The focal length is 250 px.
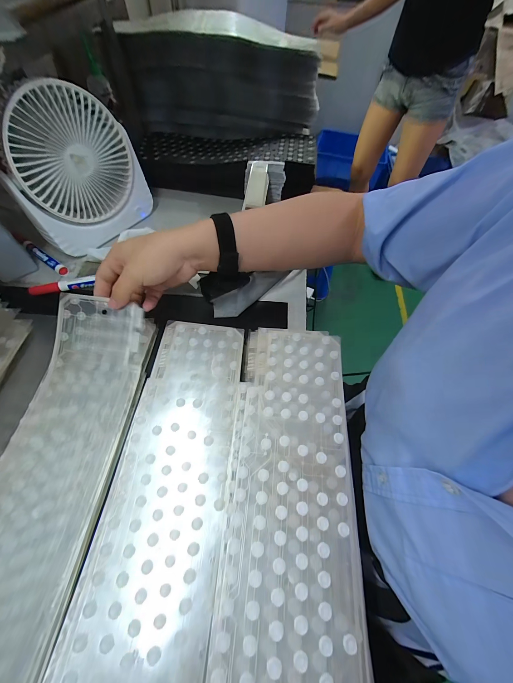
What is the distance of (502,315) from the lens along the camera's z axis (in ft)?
0.60

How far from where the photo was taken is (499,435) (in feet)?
0.53

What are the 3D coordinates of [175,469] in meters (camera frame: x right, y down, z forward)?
(-0.083, 0.132, 0.261)

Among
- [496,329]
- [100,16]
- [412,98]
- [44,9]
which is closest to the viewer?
[496,329]

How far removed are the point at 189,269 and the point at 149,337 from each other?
11.5 centimetres

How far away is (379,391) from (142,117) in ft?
2.69

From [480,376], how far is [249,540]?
0.23 meters

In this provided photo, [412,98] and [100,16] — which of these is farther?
[412,98]

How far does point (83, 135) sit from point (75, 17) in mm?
246

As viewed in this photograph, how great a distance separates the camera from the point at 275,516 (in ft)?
0.76

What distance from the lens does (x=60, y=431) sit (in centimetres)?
28.7

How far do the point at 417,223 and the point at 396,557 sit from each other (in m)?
0.33

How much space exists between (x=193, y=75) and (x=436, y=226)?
2.027 ft

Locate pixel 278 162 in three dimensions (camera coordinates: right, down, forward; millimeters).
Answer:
(41, -336, 478)

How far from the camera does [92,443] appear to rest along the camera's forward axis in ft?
0.92

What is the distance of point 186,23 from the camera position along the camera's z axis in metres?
0.48

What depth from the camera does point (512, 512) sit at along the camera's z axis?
0.14 meters

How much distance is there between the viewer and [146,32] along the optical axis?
0.49 metres

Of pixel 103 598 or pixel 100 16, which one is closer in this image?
pixel 103 598

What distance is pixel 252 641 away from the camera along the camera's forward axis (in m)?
0.19

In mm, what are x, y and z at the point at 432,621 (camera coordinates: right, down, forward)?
(135, 216, 194)

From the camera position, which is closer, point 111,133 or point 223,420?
point 223,420

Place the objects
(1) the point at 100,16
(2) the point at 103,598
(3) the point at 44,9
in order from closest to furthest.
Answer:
1. (2) the point at 103,598
2. (3) the point at 44,9
3. (1) the point at 100,16
